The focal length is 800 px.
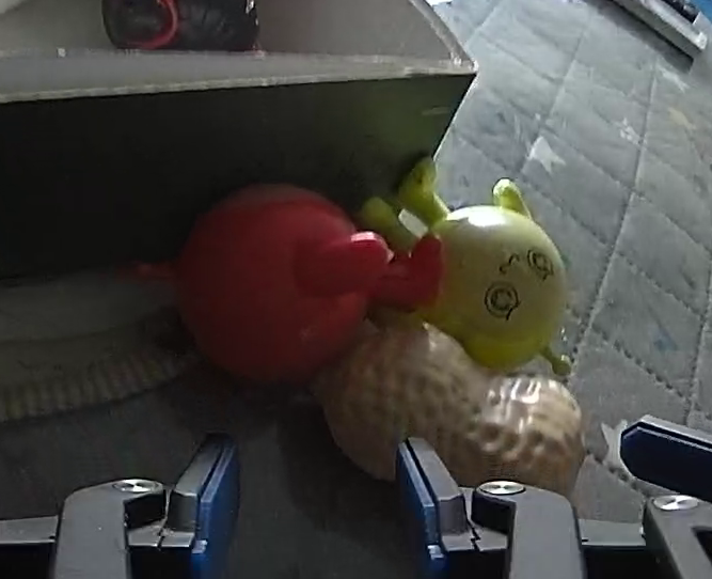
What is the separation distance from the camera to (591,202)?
34.6 cm

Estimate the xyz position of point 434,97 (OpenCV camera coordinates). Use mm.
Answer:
(23, -54, 221)

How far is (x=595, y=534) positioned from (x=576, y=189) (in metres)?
0.268

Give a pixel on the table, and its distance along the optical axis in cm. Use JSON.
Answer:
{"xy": [687, 196], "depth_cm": 39.1}

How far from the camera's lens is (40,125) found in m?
0.152

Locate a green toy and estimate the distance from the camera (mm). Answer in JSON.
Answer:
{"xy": [501, 281], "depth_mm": 211}

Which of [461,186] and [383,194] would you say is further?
[461,186]

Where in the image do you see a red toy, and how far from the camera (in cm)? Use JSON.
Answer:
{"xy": [282, 281], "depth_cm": 17.9}

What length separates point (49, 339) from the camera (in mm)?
196

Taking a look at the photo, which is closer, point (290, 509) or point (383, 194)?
point (290, 509)

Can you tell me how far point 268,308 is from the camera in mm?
180

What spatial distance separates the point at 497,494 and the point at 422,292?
93 millimetres

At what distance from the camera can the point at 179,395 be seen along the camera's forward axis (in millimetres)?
202

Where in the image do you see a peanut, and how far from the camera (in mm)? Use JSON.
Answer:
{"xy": [453, 404], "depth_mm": 189}

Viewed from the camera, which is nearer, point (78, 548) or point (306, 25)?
point (78, 548)

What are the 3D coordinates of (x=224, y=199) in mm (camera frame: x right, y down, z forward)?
(-32, -22, 192)

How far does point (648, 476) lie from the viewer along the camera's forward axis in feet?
0.670

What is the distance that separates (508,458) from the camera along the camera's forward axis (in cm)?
18.4

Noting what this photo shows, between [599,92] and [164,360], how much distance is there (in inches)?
12.69

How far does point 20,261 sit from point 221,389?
0.063m

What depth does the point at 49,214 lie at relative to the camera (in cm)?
17.9
